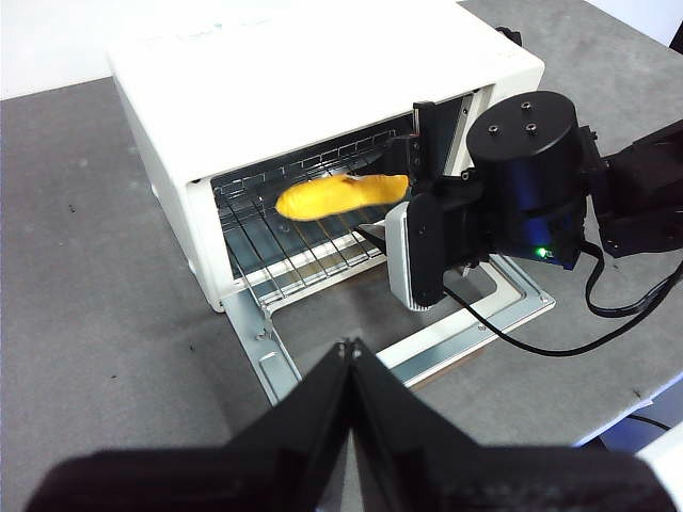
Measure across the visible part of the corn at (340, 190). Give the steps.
Actual size ≈ 3.7 cm
Edges: (337, 174), (346, 213)
Size in the image = √((346 - 337)² + (213 - 174)²) = 40 px
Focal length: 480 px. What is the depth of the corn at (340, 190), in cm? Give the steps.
Depth = focal length × actual size / size in the image = 480 × 3.7 / 40 = 44.4 cm
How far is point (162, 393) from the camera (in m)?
0.45
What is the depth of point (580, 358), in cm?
48.9
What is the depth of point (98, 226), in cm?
56.9
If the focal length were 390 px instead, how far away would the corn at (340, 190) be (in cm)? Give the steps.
Depth = focal length × actual size / size in the image = 390 × 3.7 / 40 = 36.1 cm
